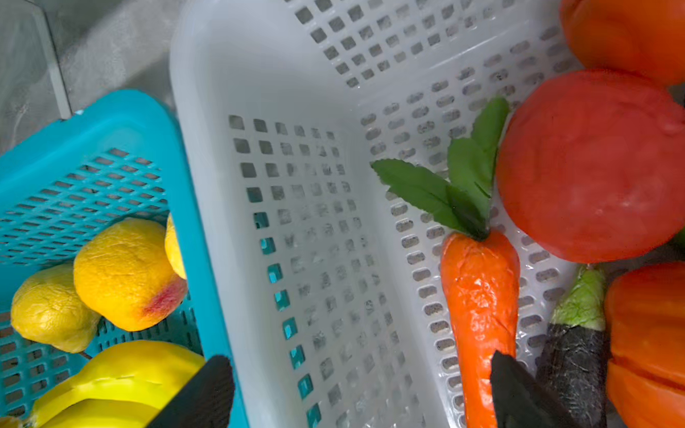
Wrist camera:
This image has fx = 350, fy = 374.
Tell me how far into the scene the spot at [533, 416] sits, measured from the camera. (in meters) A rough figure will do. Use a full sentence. Seen from the camera, the spot at [533, 416] lies at a depth of 0.07 meters.
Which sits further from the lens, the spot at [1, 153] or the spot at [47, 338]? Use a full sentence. Depth comparison of the spot at [47, 338] and the spot at [1, 153]: the farther is the spot at [1, 153].
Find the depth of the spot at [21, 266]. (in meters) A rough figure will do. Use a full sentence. The distance from the camera to the spot at [21, 266] is 0.27 meters.
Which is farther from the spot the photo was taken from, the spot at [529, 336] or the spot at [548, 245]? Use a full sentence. Of the spot at [529, 336] and the spot at [548, 245], the more remote from the camera is the spot at [529, 336].
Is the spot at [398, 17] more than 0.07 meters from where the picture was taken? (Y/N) Y.
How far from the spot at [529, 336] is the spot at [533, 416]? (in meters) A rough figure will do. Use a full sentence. As the crow flies, the spot at [533, 416] to the spot at [529, 336] is 0.14 meters.
